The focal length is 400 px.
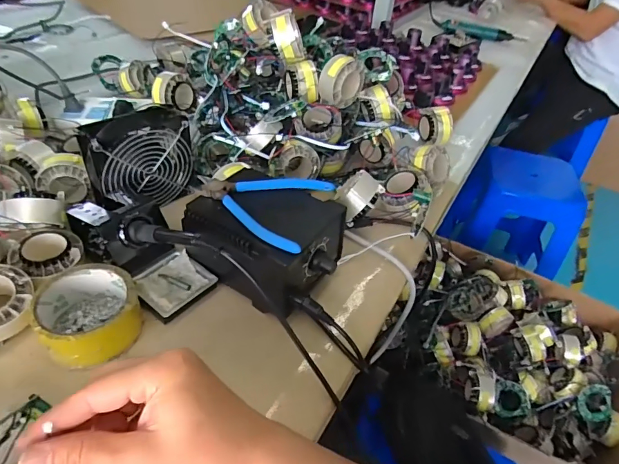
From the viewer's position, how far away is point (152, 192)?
20.07 inches

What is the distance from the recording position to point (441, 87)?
2.760 feet

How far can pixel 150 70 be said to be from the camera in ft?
2.436

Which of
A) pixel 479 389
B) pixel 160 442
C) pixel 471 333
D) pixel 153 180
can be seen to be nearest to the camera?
pixel 160 442

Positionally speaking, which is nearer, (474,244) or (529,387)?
(529,387)

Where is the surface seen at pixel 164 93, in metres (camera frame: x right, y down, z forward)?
(-0.224, -0.213, 0.623)

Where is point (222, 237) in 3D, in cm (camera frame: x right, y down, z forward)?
(-8.6, 0.5, 40.0)

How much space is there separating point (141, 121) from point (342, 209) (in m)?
0.271

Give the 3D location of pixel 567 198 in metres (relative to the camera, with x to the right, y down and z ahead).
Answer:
(0.821, -0.107, 1.286)

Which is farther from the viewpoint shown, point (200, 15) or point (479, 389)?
point (200, 15)

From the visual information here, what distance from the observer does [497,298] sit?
2.802 feet

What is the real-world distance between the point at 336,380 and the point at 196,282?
17.6 cm

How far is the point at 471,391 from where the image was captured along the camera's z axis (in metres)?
0.749

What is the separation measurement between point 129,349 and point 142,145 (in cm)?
23.1

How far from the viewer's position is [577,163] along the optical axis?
5.706 ft

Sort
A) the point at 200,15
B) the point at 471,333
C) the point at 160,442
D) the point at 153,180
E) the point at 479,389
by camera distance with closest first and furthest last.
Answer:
the point at 160,442, the point at 153,180, the point at 479,389, the point at 471,333, the point at 200,15

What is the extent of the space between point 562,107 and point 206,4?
1438mm

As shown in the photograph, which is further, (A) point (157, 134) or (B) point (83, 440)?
(A) point (157, 134)

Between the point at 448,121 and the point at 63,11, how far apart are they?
1.027 m

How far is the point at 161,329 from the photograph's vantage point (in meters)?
0.404

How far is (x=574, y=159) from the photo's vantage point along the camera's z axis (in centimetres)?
172.2

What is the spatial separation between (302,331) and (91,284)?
21.5 centimetres

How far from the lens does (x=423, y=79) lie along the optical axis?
36.10 inches
